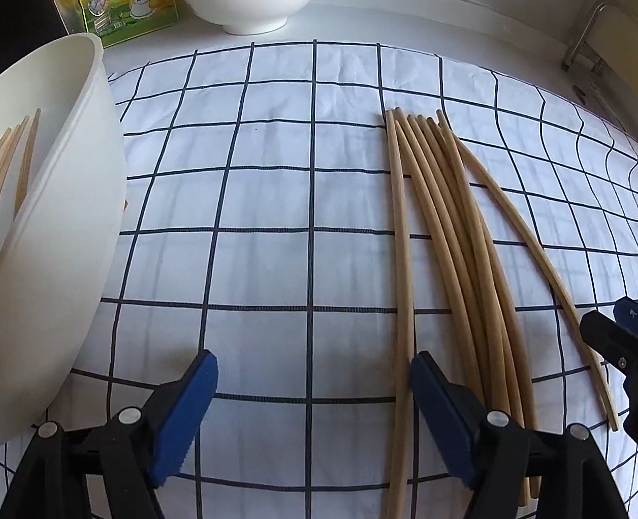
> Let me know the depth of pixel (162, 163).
roughly 16.6 centimeters
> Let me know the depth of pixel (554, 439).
roughly 5.9 centimeters
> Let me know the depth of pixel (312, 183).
roughly 16.2 centimeters
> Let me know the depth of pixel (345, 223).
roughly 15.3 centimeters
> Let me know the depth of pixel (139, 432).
roughly 6.3 centimeters
